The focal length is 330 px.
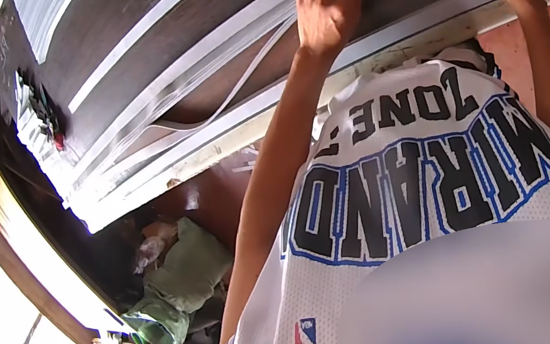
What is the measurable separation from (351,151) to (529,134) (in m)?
0.166

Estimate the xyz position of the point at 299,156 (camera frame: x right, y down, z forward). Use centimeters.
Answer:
(2.9, -1.8, 39.6)

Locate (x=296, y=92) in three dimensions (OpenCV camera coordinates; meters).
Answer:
(0.025, -0.098, 0.405)

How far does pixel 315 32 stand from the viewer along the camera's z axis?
388mm

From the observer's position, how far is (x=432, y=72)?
307 mm

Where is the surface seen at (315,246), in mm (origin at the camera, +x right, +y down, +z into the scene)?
(29, 58, 254)

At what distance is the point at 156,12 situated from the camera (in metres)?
0.496

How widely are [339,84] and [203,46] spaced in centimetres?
22.7

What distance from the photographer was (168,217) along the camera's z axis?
7.147 ft

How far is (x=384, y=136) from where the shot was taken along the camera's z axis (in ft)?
0.944

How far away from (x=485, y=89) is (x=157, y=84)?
1.717 ft

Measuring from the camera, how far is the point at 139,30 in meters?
0.525

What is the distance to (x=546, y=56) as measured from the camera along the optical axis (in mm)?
257

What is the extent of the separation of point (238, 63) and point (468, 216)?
0.407m

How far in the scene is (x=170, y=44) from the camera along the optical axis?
21.07 inches

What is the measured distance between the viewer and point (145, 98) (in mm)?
599
